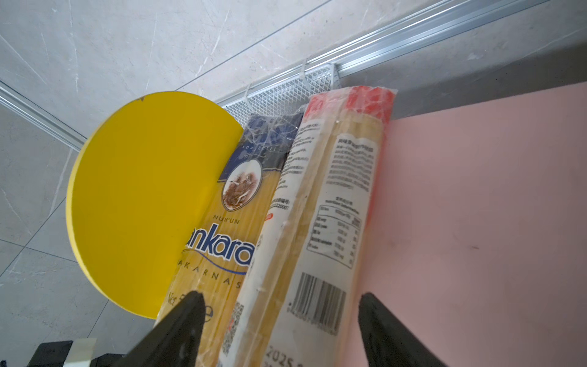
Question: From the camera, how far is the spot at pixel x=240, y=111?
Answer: 14.2 inches

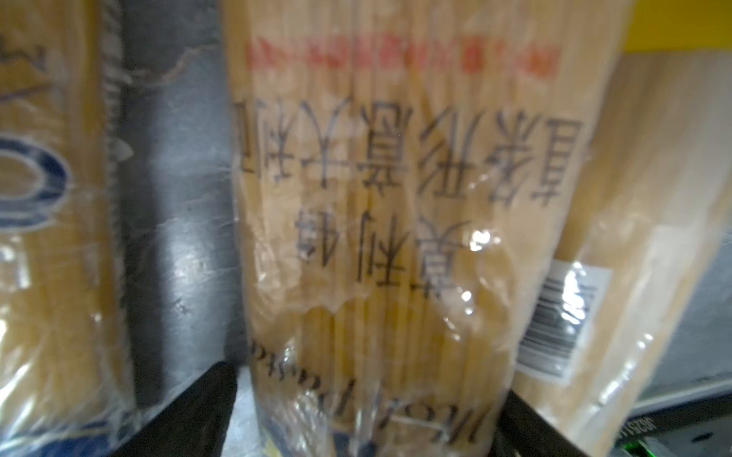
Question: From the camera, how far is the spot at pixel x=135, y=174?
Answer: 2.8 inches

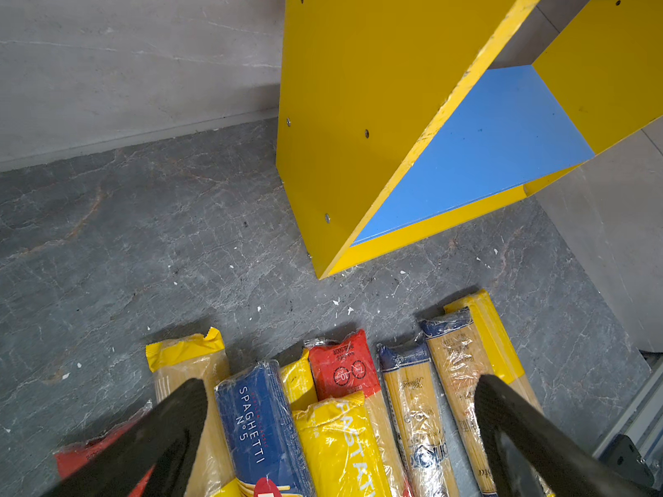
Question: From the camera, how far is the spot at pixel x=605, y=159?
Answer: 20.3 inches

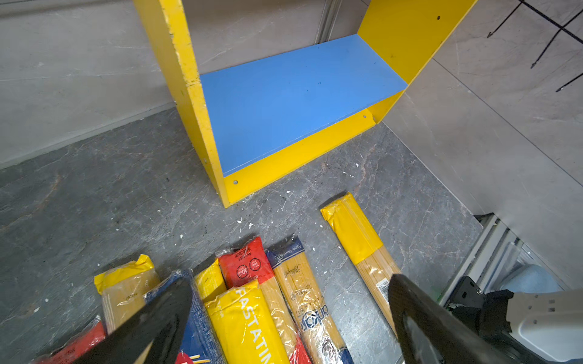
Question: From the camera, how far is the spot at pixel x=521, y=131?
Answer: 17.8 inches

